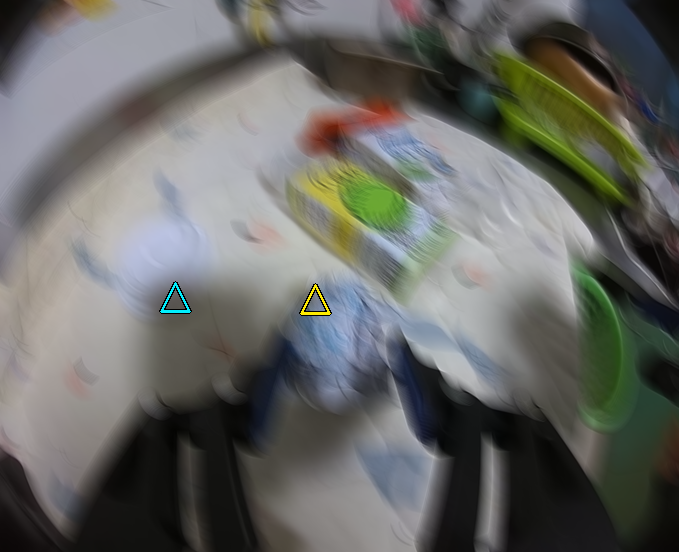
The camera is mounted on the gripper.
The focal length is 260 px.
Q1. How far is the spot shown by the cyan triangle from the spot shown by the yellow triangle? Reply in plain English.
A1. The distance from the spot shown by the cyan triangle to the spot shown by the yellow triangle is 10.6 centimeters.

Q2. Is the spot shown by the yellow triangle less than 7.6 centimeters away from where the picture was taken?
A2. No

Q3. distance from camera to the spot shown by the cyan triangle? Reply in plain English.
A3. Seen from the camera, the spot shown by the cyan triangle lies at a depth of 15.7 centimeters.

